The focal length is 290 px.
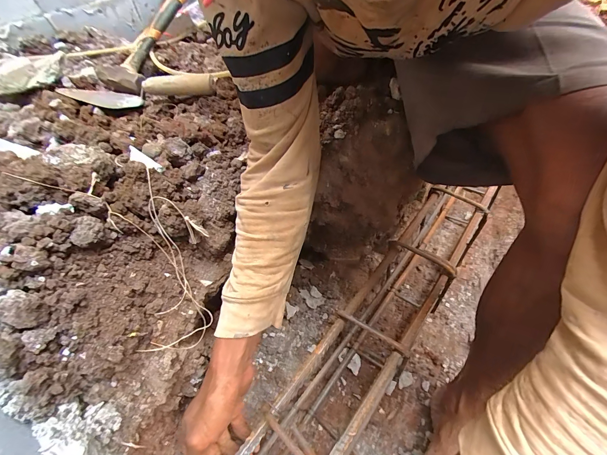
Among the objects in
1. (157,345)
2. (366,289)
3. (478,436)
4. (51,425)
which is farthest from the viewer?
(366,289)

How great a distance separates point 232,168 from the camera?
399 mm

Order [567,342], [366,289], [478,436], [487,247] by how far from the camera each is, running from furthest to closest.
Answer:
[487,247]
[366,289]
[478,436]
[567,342]

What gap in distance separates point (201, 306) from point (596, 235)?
15.94 inches

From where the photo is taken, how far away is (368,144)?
1.469ft

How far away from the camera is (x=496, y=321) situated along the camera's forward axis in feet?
1.12

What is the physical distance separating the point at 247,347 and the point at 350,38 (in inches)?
13.28

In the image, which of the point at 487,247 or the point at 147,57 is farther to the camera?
the point at 487,247

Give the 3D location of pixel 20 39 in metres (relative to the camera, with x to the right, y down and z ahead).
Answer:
(-0.743, -0.492, 0.752)

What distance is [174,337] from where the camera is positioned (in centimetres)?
37.3

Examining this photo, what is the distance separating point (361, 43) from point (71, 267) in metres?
0.38

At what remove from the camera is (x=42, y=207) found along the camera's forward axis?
32.0 cm

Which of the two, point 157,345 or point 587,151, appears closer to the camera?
point 587,151

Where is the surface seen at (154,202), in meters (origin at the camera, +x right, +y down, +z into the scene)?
(-0.181, -0.031, 0.350)

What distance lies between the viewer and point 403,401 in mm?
551

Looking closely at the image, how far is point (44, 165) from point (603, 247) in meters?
0.53

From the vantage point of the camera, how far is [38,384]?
262 millimetres

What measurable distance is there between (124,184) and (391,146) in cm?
37.9

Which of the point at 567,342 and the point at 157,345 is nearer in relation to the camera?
the point at 567,342

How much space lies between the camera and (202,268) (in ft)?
1.33

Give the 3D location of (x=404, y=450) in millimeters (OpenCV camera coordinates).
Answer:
(175, 385, 495)

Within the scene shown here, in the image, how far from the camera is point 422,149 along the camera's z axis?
0.39 m

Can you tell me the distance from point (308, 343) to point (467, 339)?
0.36 meters
